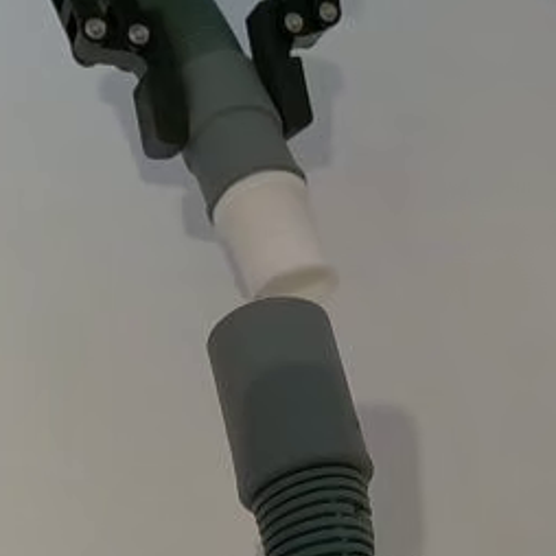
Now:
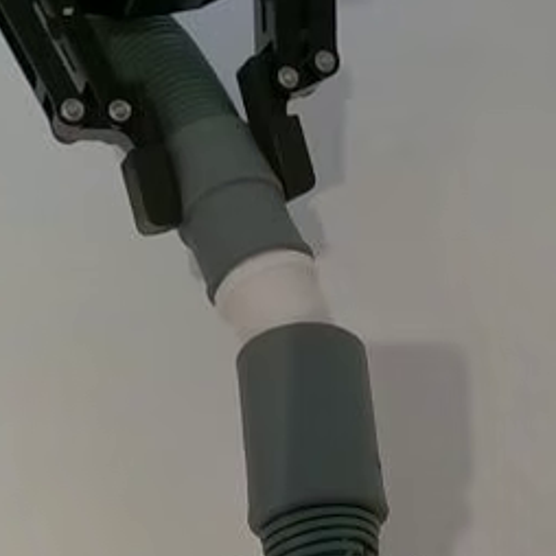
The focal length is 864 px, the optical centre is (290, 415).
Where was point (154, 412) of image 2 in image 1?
[142, 401]
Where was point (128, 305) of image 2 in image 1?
[122, 299]
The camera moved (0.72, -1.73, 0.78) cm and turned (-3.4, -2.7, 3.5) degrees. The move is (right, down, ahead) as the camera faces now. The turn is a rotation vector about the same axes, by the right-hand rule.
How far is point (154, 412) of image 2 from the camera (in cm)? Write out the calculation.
Same point in image 1: (142, 401)
Lens distortion: small
Corrected for the turn = (142, 401) rotated by (3.4, 2.7, -3.5) degrees = (181, 358)
Shift in y = 358 - 412 = -54 px
Pixels from centre = 358 - 415 = -57 px
Depth = (focal length * move down - pixels from centre * move ahead) / shift = (864 * (-1.73) - (-57) * 0.78) / (-54) = (-1494.72 - (-44.46)) / (-54) = -1450.26 / (-54) = 26.9 cm
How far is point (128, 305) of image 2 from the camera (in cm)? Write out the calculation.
Same point in image 1: (122, 299)
Lens distortion: small
Corrected for the turn = (122, 299) rotated by (3.4, 2.7, -3.5) degrees = (154, 257)
Shift in y = 257 - 305 = -48 px
Pixels from centre = 257 - 415 = -158 px
Depth = (focal length * move down - pixels from centre * move ahead) / shift = (864 * (-1.73) - (-158) * 0.78) / (-48) = (-1494.72 - (-123.24)) / (-48) = -1371.48 / (-48) = 28.6 cm
